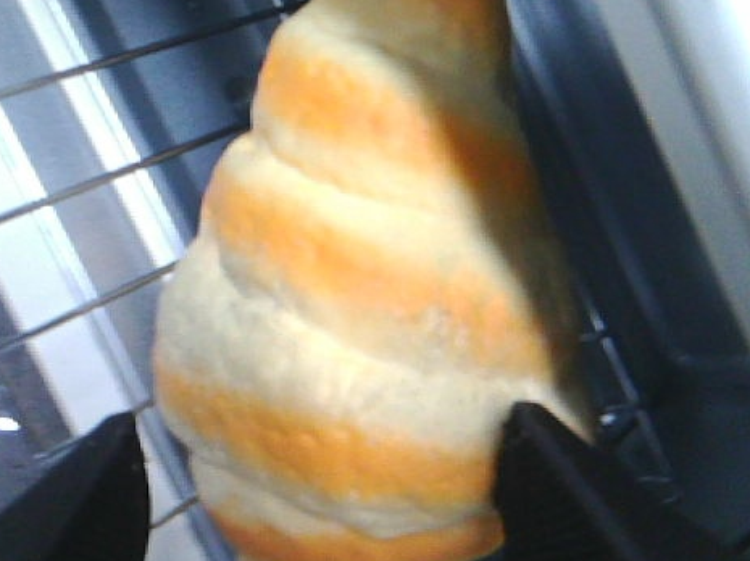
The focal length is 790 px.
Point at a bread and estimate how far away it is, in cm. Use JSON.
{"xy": [365, 302], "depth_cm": 11.2}
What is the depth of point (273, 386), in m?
0.114
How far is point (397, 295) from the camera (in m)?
0.111
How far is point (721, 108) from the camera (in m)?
0.084
